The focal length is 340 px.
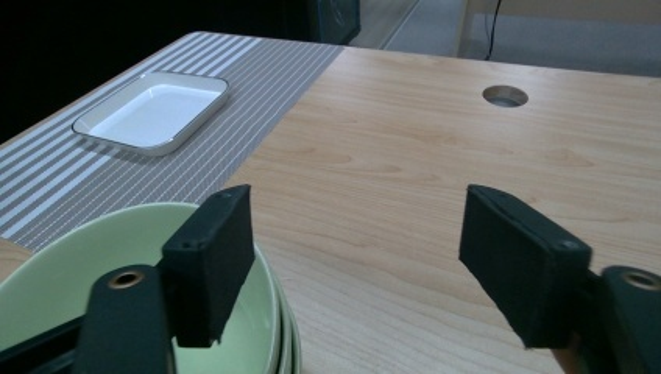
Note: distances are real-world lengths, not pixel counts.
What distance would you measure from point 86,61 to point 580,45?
2.110m

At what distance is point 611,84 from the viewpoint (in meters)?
0.394

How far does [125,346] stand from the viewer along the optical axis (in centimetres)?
5.1

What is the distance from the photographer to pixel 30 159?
1.262ft

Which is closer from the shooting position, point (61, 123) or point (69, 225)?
point (69, 225)

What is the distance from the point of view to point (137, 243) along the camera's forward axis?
0.167 m

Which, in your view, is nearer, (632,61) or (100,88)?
(100,88)

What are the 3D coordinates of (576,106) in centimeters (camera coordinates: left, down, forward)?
(-27.1, -8.8, 37.0)

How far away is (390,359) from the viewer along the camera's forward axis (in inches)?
8.22

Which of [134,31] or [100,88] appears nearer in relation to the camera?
[100,88]

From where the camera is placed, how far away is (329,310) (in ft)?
0.767

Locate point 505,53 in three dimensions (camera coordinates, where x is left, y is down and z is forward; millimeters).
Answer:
(-876, -661, 1674)

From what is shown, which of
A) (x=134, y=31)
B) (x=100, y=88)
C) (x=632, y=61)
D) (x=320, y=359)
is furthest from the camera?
(x=632, y=61)

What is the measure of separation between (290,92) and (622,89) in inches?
15.39

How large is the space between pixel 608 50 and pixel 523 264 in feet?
7.026

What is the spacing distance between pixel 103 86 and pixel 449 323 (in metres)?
0.556

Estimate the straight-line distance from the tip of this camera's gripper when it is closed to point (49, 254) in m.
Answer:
0.143

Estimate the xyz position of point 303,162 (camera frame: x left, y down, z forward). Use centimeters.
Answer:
(2.7, -2.4, 34.3)

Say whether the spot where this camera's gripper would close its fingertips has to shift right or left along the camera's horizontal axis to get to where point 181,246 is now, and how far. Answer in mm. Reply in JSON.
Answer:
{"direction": "left", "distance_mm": 40}

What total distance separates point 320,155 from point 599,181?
25.3 cm

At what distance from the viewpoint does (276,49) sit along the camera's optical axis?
0.542 m

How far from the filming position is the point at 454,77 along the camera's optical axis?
1.428 feet

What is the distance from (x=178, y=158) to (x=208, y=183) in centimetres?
6.1

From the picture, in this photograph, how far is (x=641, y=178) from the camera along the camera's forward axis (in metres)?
0.291

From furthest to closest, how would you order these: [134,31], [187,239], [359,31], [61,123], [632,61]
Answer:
1. [359,31]
2. [632,61]
3. [134,31]
4. [61,123]
5. [187,239]

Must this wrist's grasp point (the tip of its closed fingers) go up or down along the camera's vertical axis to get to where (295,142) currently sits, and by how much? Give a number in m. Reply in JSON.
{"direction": "up", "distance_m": 0.054}

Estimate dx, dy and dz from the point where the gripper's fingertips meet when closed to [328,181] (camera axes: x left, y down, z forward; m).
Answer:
(0.010, -0.011, 0.209)
